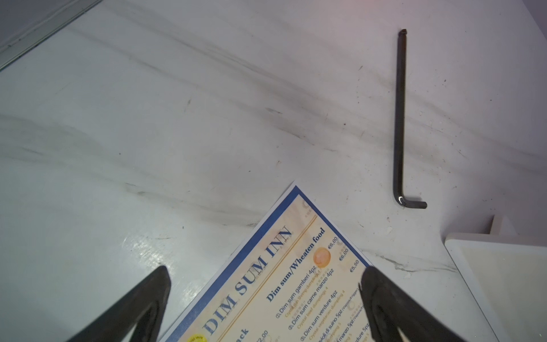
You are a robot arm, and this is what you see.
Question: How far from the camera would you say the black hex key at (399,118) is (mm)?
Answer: Around 223 mm.

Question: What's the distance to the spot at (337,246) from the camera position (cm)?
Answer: Around 20.0 cm.

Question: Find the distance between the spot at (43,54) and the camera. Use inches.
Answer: Around 5.9 in.

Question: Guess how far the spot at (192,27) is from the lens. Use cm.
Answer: Around 17.8 cm.

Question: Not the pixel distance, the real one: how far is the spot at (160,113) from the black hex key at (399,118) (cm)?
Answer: Around 25.4 cm.

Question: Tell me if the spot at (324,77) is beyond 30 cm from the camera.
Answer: Nope.

